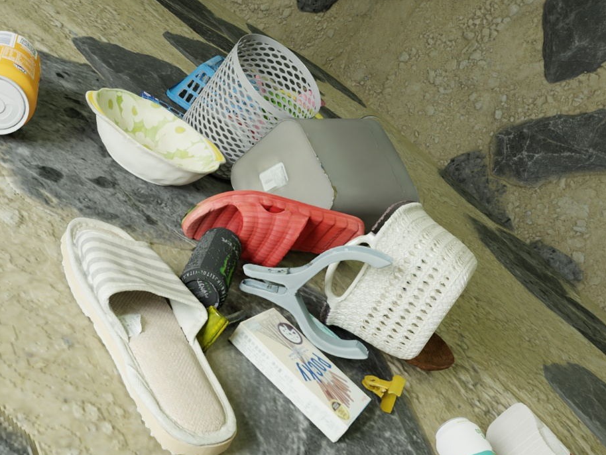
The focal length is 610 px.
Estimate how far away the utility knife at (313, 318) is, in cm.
76.5
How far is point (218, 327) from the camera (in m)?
0.61
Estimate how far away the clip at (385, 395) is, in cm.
72.4
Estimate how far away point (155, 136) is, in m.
0.82
